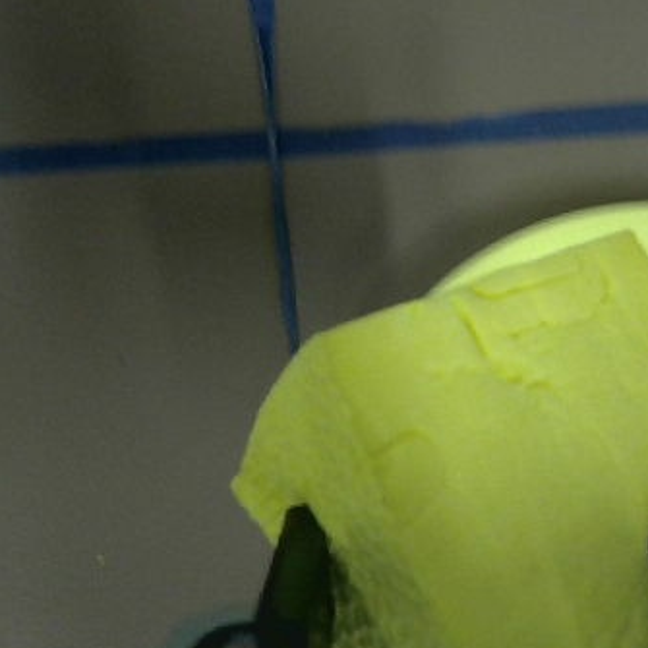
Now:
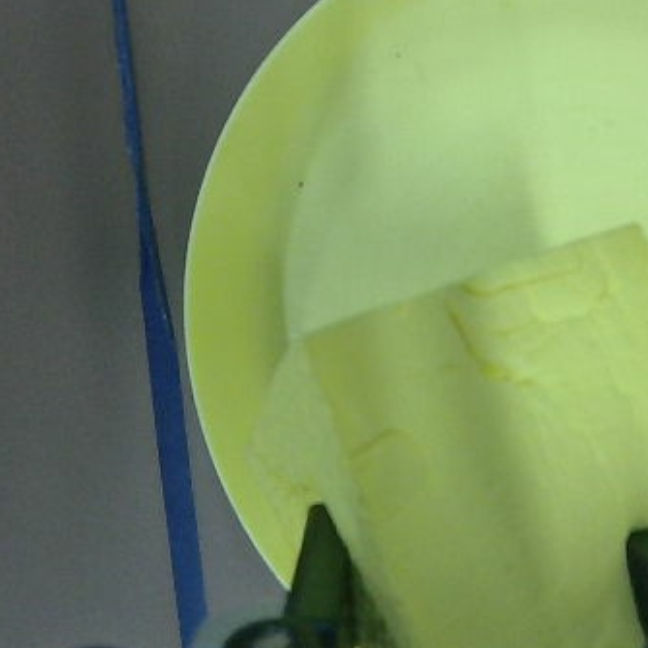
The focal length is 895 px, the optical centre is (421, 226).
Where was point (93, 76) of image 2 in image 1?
[253, 263]
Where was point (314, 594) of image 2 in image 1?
on the gripper
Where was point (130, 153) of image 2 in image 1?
[286, 327]
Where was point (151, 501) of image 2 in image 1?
hidden
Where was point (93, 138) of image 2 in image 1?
[252, 312]
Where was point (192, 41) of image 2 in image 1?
[345, 245]
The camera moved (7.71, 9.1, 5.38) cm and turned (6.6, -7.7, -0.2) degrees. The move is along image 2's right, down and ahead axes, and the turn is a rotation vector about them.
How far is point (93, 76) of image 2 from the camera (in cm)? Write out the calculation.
Match in image 1: (253, 263)
Lens distortion: small
Corrected for the turn = (253, 263) rotated by (-6.6, 7.7, 0.2) degrees = (374, 366)
Parallax in y = 366 - 76 = 290 px
Pixels from centre = 366 - 226 = 140 px
Depth = (focal length * move down - pixels from centre * move ahead) / parallax = (895 * 9.1 - 140 * 5.38) / 290 = (8144.5 - 753.2) / 290 = 7391.3 / 290 = 25.5 cm
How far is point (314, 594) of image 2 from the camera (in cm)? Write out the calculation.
Match in image 1: it moves with the camera, so can't triangulate
Depth ~ 12.6 cm
